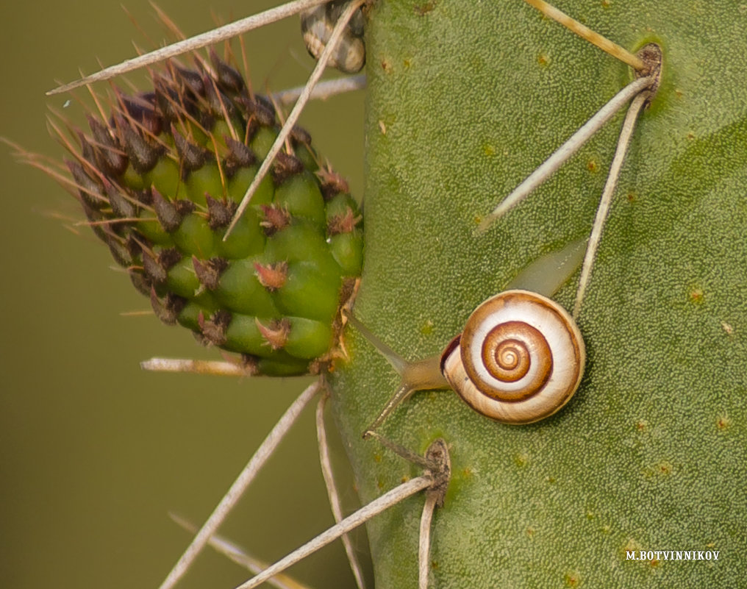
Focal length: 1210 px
the green cactus fruit measured width (cm): 2.4
the snail shell width estimate (cm): 1.3
the green cactus fruit overall length (cm): 3.7
the green cactus fruit z distance from camera (cm): 12.9
